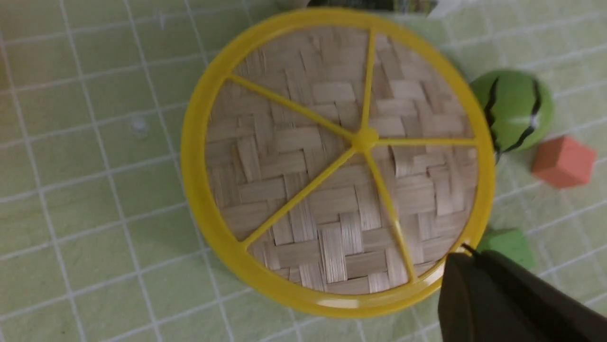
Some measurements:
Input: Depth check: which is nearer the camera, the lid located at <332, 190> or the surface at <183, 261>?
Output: lid located at <332, 190>
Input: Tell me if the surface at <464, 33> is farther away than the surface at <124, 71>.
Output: yes
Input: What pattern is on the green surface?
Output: a grid of pale lines
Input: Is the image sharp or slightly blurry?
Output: slightly blurry
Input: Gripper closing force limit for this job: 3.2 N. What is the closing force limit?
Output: 3.2 N
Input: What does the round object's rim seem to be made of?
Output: plastic
